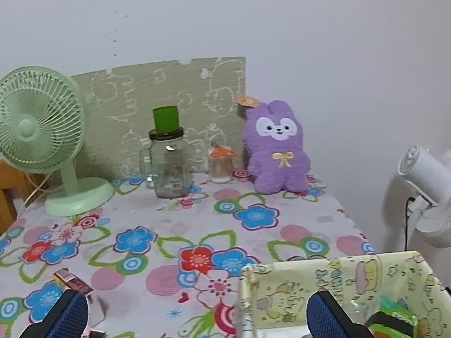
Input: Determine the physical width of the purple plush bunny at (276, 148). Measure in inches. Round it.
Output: Around 5 inches across.
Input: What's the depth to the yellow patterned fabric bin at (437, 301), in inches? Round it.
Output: Maybe 7 inches.
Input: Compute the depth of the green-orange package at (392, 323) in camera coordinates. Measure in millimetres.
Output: The camera is 202 millimetres from the green-orange package at (392, 323).
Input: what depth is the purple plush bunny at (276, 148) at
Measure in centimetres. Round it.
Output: 58 centimetres.
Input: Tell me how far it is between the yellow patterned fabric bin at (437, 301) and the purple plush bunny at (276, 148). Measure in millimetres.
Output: 446 millimetres
